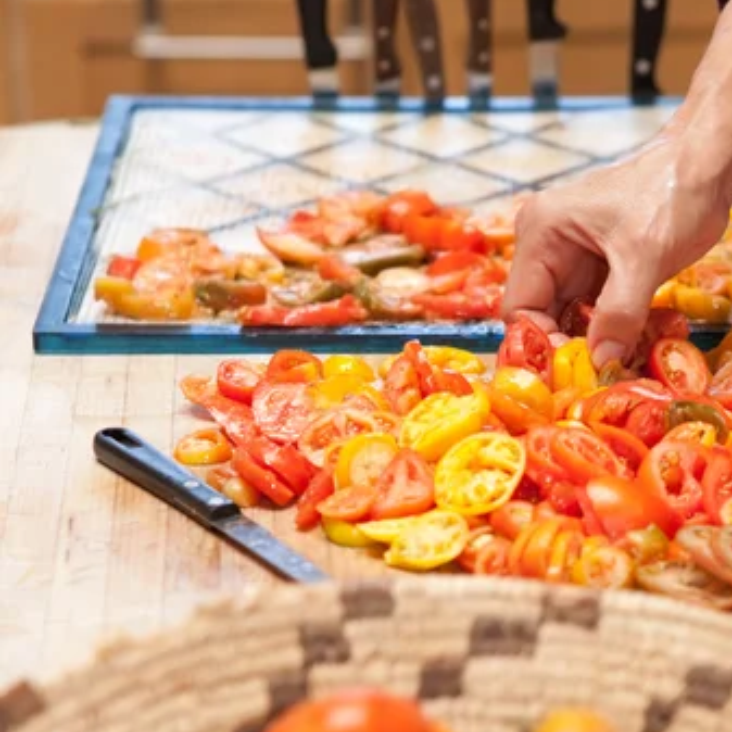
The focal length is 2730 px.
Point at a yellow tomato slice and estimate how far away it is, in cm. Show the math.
Location: (481, 474)
Endpoints: (439, 505), (518, 444)
Size in the image = √((518 - 439)² + (505 - 444)²) = 100 px
Real size ≈ 5.4 cm
Distance = focal length · real size / size in the image = 2730 · 5.4 / 100 = 147.4 cm
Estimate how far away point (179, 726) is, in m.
1.070
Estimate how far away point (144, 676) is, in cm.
107.3
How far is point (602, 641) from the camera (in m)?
1.115
